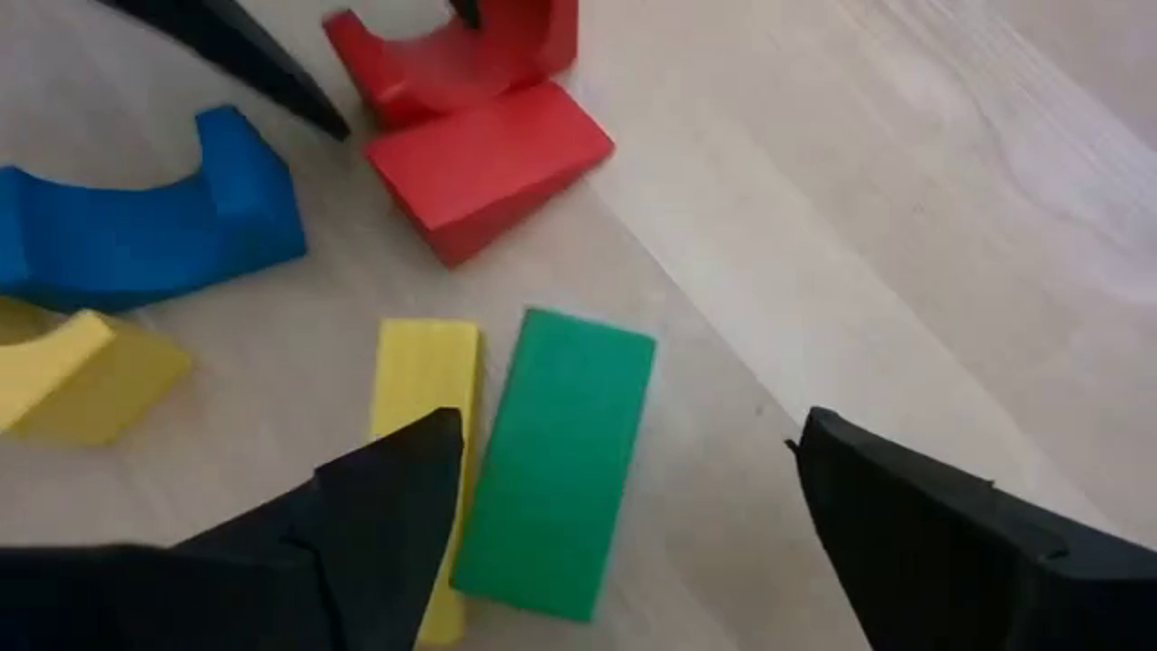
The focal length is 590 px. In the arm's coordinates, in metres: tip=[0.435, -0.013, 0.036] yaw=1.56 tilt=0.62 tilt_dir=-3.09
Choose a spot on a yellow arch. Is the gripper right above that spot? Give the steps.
Yellow arch: pixel (75, 378)
Where the gripper would land: (638, 433)
Offset right in the picture ≈ -0.120 m
Offset up in the picture ≈ 0.012 m
Picture right, in the arm's axes = (cos(yaw), sin(yaw)) = (cos(1.56), sin(1.56)) = (0.011, 1.000)
Picture up, in the arm's axes = (-sin(yaw), cos(yaw)) = (-1.000, 0.011)
Move = offset right × picture right + offset up × picture up = -0.120 × (0.011, 1.000) + 0.012 × (-1.000, 0.011) = (-0.013, -0.120) m
New position = tip + move = (0.435, -0.013) + (-0.013, -0.120) = (0.422, -0.133) m
Length of the move = √((-0.013)² + (-0.120)²) = 0.121 m
Lined up (within 0.02 m)? 0.121 ≥ 0.02, so no
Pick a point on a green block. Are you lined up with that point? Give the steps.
Green block: pixel (550, 460)
Where the gripper would land: (638, 433)
Offset right in the picture ≈ -0.018 m
Offset up in the picture ≈ -0.005 m
Picture right, in the arm's axes = (cos(yaw), sin(yaw)) = (cos(1.56), sin(1.56)) = (0.011, 1.000)
Picture up, in the arm's axes = (-sin(yaw), cos(yaw)) = (-1.000, 0.011)
Move = offset right × picture right + offset up × picture up = -0.018 × (0.011, 1.000) + (-0.005) × (-1.000, 0.011) = (0.005, -0.018) m
New position = tip + move = (0.435, -0.013) + (0.005, -0.018) = (0.440, -0.031) m
Length of the move = √(0.005² + (-0.018)²) = 0.019 m
Lined up (within 0.02 m)? 0.019 < 0.02, so yes
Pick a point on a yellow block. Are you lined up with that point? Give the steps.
Yellow block: pixel (425, 377)
Where the gripper would land: (638, 433)
Offset right in the picture ≈ -0.050 m
Offset up in the picture ≈ 0.014 m
Picture right, in the arm's axes = (cos(yaw), sin(yaw)) = (cos(1.56), sin(1.56)) = (0.011, 1.000)
Picture up, in the arm's axes = (-sin(yaw), cos(yaw)) = (-1.000, 0.011)
Move = offset right × picture right + offset up × picture up = -0.050 × (0.011, 1.000) + 0.014 × (-1.000, 0.011) = (-0.015, -0.050) m
New position = tip + move = (0.435, -0.013) + (-0.015, -0.050) = (0.420, -0.063) m
Length of the move = √((-0.015)² + (-0.050)²) = 0.052 m
Lined up (within 0.02 m)? 0.052 ≥ 0.02, so no
